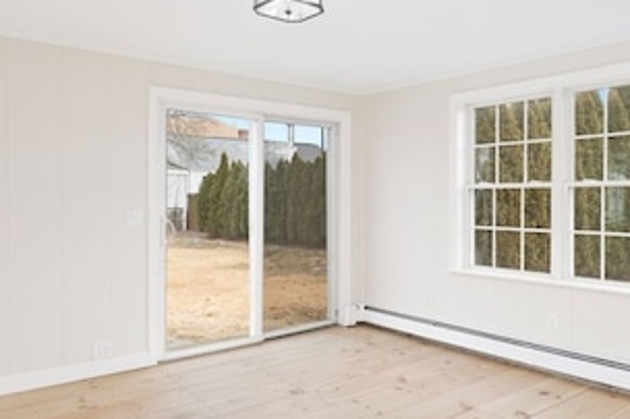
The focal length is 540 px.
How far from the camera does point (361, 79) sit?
5147 millimetres

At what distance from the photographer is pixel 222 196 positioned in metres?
4.95

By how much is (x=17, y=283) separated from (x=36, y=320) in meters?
0.30

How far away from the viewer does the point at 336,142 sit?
5.74m

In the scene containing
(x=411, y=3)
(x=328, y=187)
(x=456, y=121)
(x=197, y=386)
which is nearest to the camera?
(x=411, y=3)

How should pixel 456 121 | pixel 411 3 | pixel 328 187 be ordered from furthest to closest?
pixel 328 187 → pixel 456 121 → pixel 411 3

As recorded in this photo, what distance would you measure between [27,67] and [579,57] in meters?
4.03

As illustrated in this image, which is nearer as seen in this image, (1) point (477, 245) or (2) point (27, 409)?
(2) point (27, 409)

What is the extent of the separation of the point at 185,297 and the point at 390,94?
280 cm

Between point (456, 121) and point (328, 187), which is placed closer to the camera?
point (456, 121)

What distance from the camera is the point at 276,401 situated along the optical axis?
12.2 feet

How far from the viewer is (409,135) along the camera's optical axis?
532cm

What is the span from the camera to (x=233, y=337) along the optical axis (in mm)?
5068

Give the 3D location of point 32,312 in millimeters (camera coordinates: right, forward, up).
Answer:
(-1981, 4050, -713)

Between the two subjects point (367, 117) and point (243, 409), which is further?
point (367, 117)

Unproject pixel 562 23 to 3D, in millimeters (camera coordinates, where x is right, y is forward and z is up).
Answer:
(1634, 3397, 1221)

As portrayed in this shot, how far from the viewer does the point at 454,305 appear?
4900mm

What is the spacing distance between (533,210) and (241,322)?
278 centimetres

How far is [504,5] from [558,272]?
2.13 m

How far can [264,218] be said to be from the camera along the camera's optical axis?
16.9 ft

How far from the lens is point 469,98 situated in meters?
4.72

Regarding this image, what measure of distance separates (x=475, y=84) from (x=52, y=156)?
3456 millimetres

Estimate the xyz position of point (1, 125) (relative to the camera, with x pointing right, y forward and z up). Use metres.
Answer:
(-2.15, 3.90, 0.59)
